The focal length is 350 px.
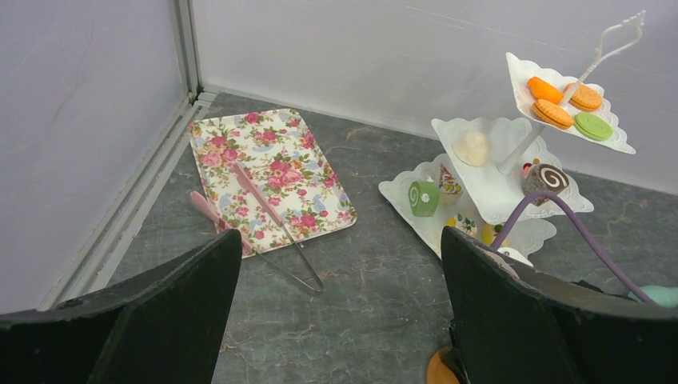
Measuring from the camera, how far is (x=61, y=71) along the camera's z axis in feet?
1.31

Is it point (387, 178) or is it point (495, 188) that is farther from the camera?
point (387, 178)

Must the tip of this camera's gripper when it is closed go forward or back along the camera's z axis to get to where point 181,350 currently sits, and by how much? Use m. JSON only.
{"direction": "back", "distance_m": 0.055}

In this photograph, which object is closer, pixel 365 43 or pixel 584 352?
pixel 584 352

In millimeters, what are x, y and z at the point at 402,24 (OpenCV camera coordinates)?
(104, -300, 611)

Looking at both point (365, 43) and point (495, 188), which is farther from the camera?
point (365, 43)

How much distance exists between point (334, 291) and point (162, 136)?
43.8 centimetres

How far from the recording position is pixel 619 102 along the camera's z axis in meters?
0.67

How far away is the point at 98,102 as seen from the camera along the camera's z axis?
0.47 meters

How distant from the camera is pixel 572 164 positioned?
789 millimetres

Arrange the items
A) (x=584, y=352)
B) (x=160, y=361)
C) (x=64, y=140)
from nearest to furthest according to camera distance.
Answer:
1. (x=584, y=352)
2. (x=160, y=361)
3. (x=64, y=140)

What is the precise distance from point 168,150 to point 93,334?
619 mm

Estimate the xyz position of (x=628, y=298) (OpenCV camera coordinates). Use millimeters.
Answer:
(474, 175, 572)

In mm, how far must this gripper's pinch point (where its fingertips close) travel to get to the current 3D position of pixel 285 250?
378

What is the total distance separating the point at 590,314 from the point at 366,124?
699 millimetres

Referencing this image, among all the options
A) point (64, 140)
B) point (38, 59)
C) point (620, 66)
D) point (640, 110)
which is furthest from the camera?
point (640, 110)

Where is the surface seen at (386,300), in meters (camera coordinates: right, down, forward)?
(0.061, 0.153, 0.495)

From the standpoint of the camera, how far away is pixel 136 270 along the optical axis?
17.73 inches

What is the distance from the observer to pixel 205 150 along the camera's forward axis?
60.1 centimetres

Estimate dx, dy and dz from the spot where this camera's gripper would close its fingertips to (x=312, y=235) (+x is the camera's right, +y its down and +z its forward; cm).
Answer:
(-4.8, 4.6, 38.6)

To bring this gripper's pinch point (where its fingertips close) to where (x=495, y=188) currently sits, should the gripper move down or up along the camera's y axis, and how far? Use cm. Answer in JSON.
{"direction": "up", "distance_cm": 2.6}

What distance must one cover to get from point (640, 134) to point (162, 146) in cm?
96.2

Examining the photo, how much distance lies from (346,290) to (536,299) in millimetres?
434

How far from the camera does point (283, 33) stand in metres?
0.64

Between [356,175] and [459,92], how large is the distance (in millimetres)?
276

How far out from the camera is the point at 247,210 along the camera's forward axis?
1.764 ft

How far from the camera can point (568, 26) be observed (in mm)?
586
